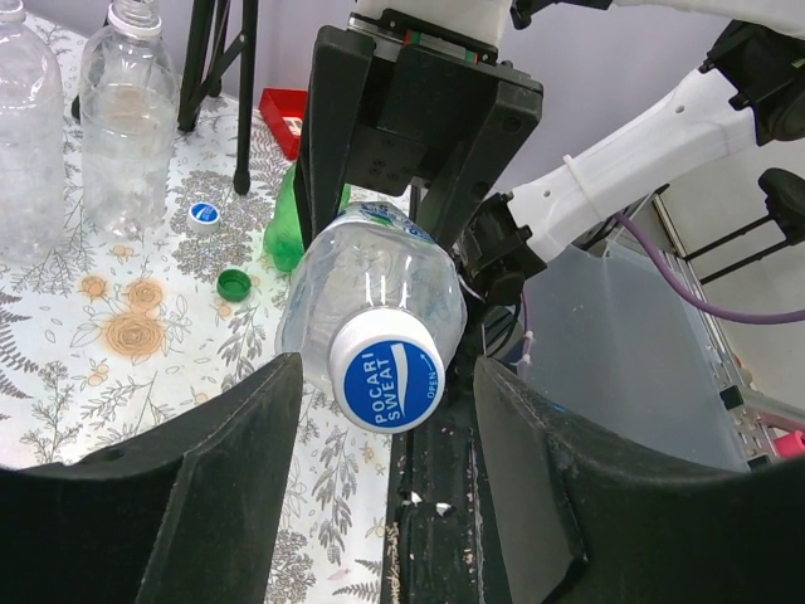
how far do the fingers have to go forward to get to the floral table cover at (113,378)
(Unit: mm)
114 millimetres
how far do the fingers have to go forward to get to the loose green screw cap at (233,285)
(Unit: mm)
230 millimetres
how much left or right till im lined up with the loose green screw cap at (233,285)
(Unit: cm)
15.0 centimetres left
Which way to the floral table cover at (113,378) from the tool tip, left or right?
Left
